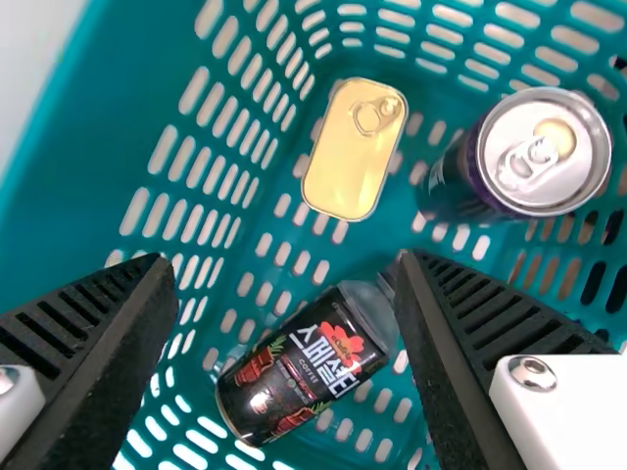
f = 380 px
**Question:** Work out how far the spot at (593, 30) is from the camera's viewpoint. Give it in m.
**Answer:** About 0.202 metres.

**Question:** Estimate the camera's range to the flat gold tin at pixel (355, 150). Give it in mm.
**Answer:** About 272 millimetres.

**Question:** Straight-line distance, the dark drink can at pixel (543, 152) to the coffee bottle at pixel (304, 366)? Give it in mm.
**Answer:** About 185 millimetres.

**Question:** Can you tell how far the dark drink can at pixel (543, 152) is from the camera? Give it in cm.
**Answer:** About 16.3 centimetres.

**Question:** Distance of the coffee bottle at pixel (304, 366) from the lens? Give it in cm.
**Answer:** About 25.2 centimetres.

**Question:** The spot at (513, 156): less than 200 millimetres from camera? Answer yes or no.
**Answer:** Yes.

